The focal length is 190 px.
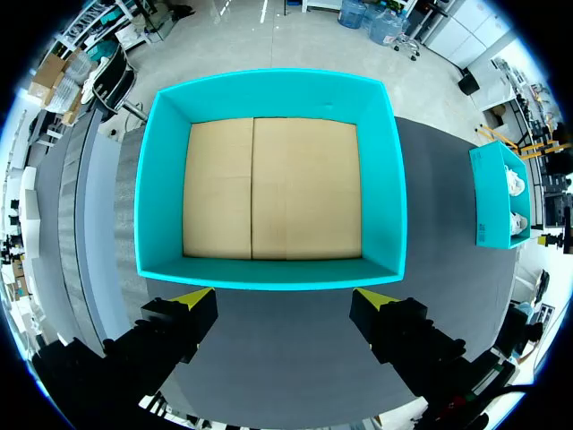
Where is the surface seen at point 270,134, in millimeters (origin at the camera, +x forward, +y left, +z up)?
(344, 28, 166)

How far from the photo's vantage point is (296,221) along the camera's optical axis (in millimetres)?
344

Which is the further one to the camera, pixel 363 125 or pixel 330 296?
pixel 330 296

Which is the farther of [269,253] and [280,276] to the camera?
[269,253]

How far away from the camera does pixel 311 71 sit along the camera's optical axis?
21.1 cm

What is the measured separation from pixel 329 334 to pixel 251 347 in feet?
0.574

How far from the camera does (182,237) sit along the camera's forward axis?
339 mm

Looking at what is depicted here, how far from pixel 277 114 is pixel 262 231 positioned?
9.12 inches

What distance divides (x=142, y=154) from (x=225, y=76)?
0.167 metres

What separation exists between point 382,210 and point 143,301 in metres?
0.559

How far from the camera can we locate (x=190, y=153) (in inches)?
13.42

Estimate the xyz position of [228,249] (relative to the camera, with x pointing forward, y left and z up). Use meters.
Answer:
(0.339, 0.105, -0.055)

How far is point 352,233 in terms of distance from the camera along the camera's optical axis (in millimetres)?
345

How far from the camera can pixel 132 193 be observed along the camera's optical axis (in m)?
0.348

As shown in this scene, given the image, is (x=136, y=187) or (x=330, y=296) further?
(x=330, y=296)

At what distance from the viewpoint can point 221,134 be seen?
0.340 m

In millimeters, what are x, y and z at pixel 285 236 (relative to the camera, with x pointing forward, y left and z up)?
(343, 0, -30)

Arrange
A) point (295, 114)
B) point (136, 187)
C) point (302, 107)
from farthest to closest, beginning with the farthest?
point (295, 114)
point (302, 107)
point (136, 187)

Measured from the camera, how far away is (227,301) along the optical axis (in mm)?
345

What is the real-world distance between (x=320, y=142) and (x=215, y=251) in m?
0.290

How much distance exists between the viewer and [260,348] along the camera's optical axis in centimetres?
34.6

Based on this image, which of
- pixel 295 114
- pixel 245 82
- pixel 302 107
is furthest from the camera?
pixel 295 114

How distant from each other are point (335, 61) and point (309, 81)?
1.838 ft
